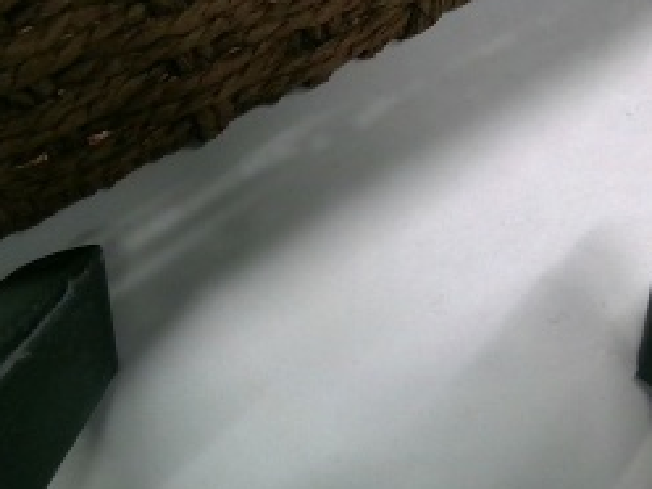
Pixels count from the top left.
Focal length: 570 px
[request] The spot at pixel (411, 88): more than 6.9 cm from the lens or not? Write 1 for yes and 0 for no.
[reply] 1
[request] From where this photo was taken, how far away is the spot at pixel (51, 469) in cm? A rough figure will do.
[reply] 7
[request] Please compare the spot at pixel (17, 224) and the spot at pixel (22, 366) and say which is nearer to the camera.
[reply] spot at pixel (22, 366)
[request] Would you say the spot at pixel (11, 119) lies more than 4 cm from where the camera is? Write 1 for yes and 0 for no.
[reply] 1
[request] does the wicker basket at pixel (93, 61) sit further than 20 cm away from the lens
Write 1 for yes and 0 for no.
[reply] 0
